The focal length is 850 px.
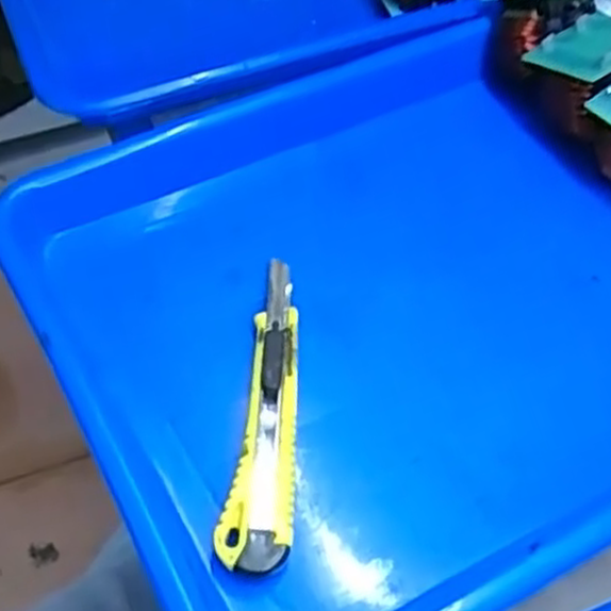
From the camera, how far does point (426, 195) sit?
43.0cm

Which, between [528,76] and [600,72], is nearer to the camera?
[600,72]

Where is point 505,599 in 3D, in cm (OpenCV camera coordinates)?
(5.9, 8.8, 25.9)

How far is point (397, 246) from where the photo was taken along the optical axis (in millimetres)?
422

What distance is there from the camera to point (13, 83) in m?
1.350

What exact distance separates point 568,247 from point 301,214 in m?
0.130

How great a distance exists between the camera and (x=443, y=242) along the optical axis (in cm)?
42.6

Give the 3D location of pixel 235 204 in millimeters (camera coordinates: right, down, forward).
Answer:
(-34, -48, 405)

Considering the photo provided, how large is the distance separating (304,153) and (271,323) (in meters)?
0.114

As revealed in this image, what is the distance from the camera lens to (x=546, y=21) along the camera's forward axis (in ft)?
1.395

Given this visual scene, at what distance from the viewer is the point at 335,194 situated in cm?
42.0

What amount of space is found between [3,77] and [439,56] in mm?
1081

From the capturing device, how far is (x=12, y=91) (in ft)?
4.439

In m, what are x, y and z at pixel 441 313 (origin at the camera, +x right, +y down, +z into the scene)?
(0.065, 0.004, 0.419)

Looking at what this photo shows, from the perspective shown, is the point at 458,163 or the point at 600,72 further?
the point at 458,163

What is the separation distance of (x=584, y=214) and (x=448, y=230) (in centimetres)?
6.4

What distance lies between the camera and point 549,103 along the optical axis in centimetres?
43.5

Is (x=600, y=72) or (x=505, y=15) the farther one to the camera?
(x=505, y=15)

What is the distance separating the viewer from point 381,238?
420 millimetres

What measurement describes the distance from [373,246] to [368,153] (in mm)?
50

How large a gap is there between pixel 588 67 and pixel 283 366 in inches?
7.99
